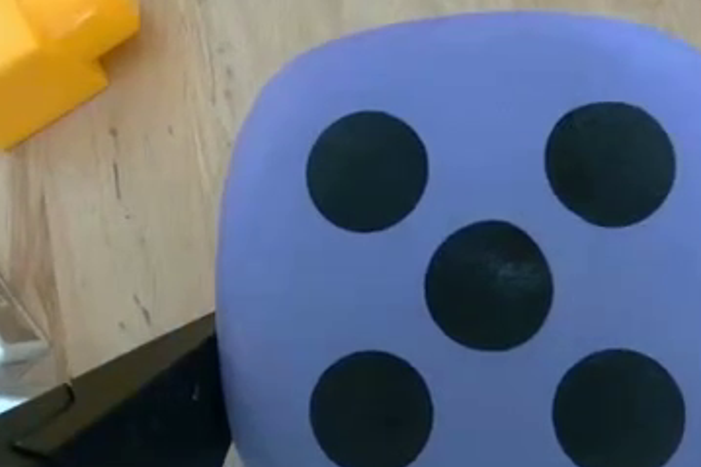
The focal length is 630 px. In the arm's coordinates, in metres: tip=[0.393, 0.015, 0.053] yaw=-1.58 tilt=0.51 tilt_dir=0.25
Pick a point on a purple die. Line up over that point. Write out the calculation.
Purple die: pixel (502, 309)
Going straight down, the gripper lands at: (481, 330)
Offset right in the image: about 0.005 m
Offset up in the image: about 0.004 m
Image right, in the arm's axes = (cos(yaw), sin(yaw)) = (cos(-1.58), sin(-1.58)) = (-0.009, -1.000)
Image up, in the arm's axes = (-sin(yaw), cos(yaw)) = (1.000, -0.009)
Move = offset right * image right + offset up * image up = 0.005 * (-0.009, -1.000) + 0.004 * (1.000, -0.009) = (0.004, -0.005) m
Target = tip + move = (0.393, 0.015) + (0.004, -0.005) = (0.397, 0.010) m
Distance to move = sqrt(0.004^2 + (-0.005)^2) = 0.006 m
Lined up to begin with (within 0.02 m)? 0.006 < 0.02, so yes
